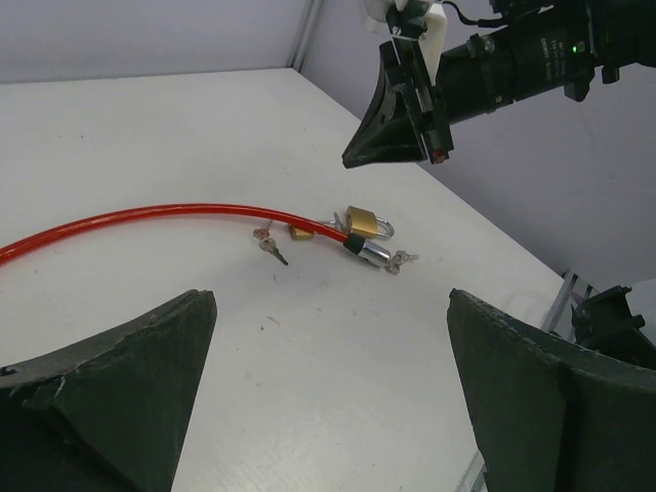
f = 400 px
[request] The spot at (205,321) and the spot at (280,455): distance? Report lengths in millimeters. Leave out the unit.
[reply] 235
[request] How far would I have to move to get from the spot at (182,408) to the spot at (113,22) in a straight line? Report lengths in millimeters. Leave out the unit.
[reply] 662
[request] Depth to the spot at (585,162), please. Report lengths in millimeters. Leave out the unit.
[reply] 646
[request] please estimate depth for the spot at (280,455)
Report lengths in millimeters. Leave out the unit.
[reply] 328
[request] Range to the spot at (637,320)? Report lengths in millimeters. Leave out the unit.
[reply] 377
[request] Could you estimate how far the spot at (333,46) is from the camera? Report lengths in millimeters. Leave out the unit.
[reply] 849
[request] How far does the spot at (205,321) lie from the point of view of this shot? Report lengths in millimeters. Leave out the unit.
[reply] 142
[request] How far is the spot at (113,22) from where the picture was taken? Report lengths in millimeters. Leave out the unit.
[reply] 586
